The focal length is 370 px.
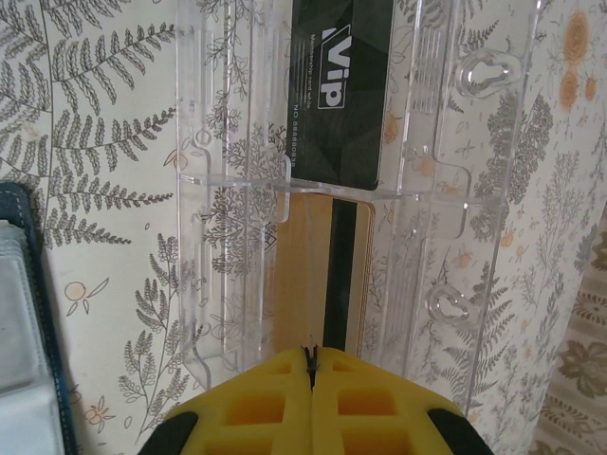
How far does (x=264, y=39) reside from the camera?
178 mm

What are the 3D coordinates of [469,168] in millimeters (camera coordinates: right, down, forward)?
(122, -44, 277)

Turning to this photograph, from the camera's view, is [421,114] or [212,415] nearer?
[212,415]

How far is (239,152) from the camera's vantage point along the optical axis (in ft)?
0.61

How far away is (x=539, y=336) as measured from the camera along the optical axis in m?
0.40

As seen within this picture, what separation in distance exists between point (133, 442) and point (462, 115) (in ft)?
0.94

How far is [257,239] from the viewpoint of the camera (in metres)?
0.20

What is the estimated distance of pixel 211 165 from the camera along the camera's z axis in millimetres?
179

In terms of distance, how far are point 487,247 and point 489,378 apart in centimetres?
14.5

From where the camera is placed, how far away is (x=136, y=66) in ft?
0.51

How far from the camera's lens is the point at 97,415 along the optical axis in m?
0.18

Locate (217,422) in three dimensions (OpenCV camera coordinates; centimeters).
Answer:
(-1.5, 3.3, 6.1)

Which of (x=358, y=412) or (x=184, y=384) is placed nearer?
(x=358, y=412)

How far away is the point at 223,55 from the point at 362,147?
85mm

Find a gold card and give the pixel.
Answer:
[303,276]

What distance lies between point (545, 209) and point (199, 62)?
13.14 inches

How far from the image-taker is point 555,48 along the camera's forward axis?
0.30 m

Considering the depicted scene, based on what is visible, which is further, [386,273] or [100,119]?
[386,273]
